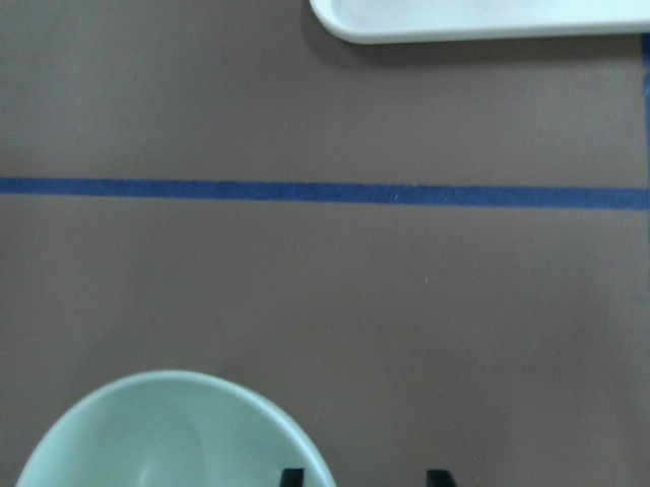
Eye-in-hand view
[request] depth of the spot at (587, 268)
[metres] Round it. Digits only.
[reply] 0.20
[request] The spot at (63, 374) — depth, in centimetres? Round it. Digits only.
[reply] 24
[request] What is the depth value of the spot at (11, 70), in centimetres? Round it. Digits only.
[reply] 29
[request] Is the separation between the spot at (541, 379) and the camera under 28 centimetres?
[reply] Yes.
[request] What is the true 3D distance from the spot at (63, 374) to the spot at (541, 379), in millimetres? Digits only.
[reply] 233
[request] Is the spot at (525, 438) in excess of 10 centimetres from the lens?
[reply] Yes.
